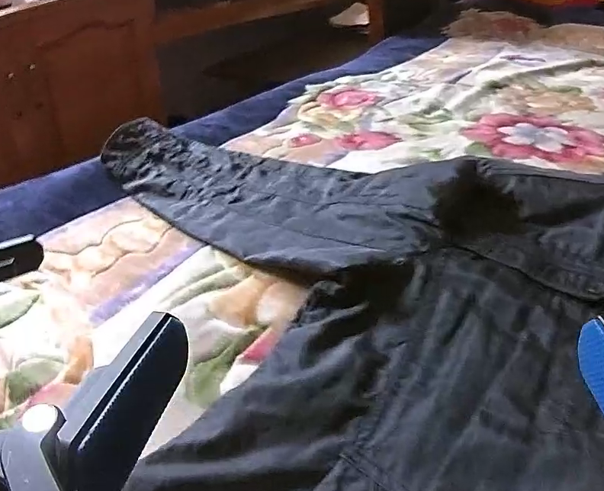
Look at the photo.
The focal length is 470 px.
What's the range from the camera to the dark jacket located at (540, 351)? Tell me briefly.
=> It's roughly 26.6 centimetres from the lens.
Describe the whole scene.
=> A dark jacket is spread out on a bed covered with a floral blanket, with one sleeve stretched out toward the upper left. Wooden furniture stands behind the bed, and parts of a gripper show at the edges of the photo.
From the camera, how far is the spot at pixel (596, 466)? Tell me briefly.
=> Approximately 18.8 centimetres.
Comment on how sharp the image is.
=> Somewhat soft, with smeared fine detail.
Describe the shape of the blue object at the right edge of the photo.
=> The visible part is a smooth, rounded tip that tapers toward the top.
